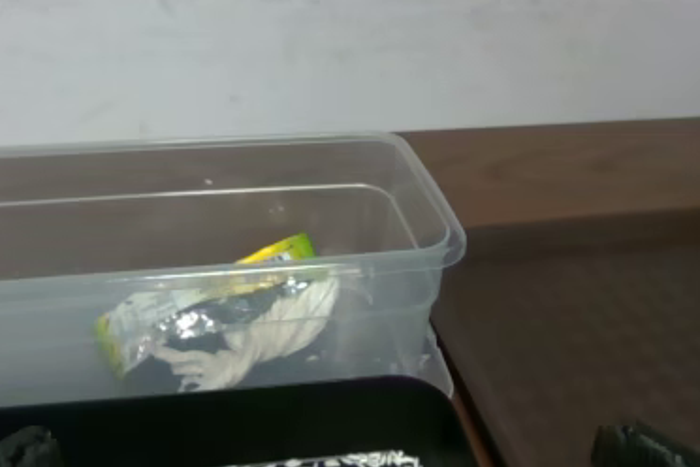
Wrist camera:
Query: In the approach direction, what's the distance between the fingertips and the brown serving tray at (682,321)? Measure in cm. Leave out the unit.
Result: 24.0
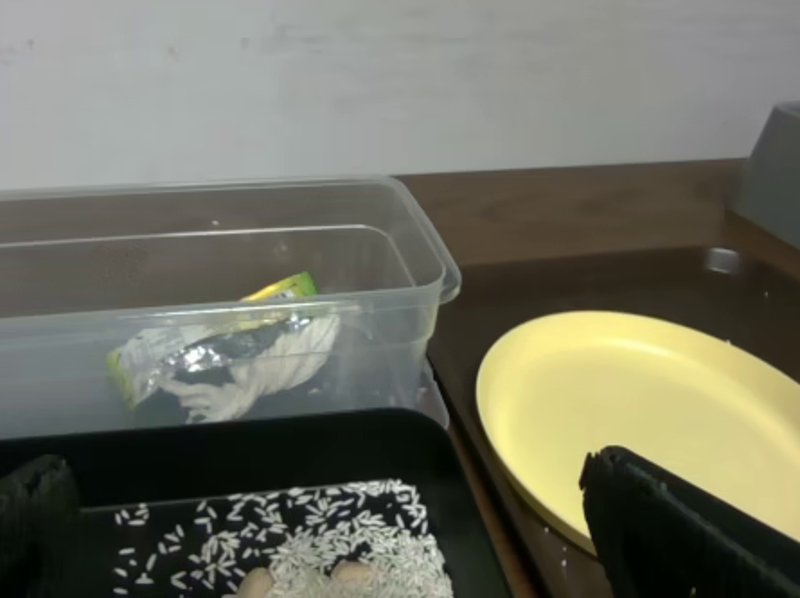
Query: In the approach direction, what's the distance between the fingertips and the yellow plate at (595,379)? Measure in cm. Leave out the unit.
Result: 21.4
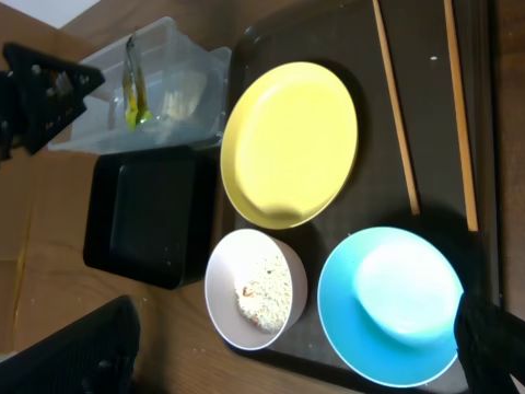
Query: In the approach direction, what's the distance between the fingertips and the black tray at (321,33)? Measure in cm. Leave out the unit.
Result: 36.6
